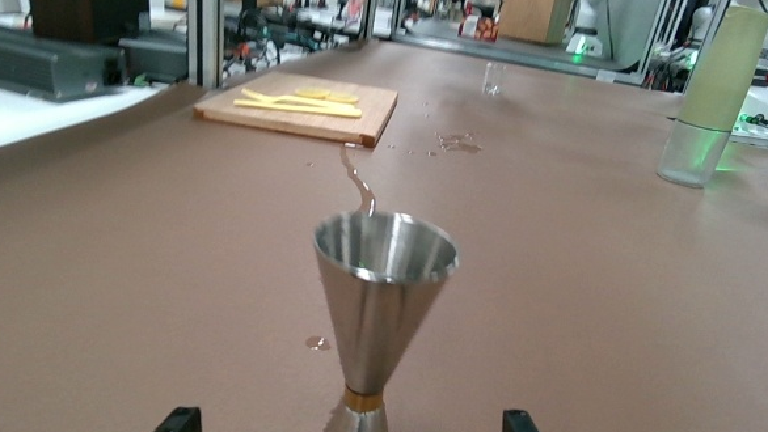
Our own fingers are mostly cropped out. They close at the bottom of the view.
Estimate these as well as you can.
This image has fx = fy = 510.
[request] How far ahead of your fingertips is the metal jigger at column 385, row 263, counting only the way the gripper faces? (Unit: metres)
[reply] The metal jigger at column 385, row 263 lies ahead of the gripper tips, along the gripper axis, by 0.019 metres.
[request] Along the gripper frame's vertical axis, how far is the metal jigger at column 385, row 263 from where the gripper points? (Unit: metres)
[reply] The up/down move of the end effector in its own frame that lines it up with the metal jigger at column 385, row 263 is 0.048 metres up.
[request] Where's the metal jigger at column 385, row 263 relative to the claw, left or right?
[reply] To center on the metal jigger at column 385, row 263, the arm must translate right.
